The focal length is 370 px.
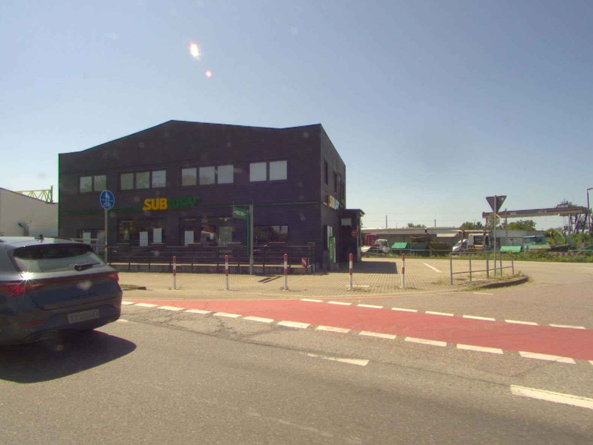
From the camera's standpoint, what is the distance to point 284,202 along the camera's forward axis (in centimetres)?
1988

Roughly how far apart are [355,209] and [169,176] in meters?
12.7

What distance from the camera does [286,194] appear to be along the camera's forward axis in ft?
65.4

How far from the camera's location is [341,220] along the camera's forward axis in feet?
86.1

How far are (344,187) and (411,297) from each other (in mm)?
19523

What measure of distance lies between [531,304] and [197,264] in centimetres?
1416

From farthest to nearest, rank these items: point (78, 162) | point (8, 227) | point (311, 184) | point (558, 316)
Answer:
point (8, 227) → point (78, 162) → point (311, 184) → point (558, 316)

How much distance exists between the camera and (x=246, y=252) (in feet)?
66.8

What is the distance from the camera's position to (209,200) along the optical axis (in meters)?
21.1

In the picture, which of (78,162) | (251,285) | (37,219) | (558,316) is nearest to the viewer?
(558,316)

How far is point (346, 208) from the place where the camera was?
29790 millimetres

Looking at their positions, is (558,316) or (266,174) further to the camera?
(266,174)

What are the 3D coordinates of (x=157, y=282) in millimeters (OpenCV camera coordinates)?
(-5482, 2261, 14177)

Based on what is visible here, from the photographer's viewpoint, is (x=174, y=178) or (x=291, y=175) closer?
(x=291, y=175)

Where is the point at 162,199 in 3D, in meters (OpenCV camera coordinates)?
(-8.10, -1.36, 21.79)

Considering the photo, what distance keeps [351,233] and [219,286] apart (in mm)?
15651

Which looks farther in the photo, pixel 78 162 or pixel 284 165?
pixel 78 162

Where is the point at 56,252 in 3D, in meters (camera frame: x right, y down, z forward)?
(-3.05, 0.37, 4.50)

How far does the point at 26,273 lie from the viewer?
13.0 ft

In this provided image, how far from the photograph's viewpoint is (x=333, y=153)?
23.8 meters

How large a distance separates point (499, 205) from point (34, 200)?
38.3 meters

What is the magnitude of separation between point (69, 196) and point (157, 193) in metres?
6.97

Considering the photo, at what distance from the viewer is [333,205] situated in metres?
22.4
